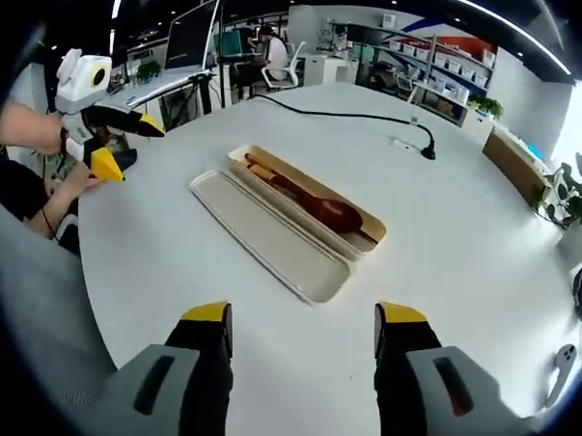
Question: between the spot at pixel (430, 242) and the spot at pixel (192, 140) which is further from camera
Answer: the spot at pixel (192, 140)

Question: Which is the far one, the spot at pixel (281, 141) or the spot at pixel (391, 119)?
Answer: the spot at pixel (391, 119)

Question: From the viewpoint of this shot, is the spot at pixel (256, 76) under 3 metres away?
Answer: yes

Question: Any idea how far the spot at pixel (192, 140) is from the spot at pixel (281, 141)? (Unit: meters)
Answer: 0.196 metres

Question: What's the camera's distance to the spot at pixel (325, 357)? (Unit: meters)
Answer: 0.139 metres

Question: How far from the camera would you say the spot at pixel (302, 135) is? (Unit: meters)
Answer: 0.391 metres

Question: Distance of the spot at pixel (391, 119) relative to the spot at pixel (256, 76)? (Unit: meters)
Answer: 2.037 metres

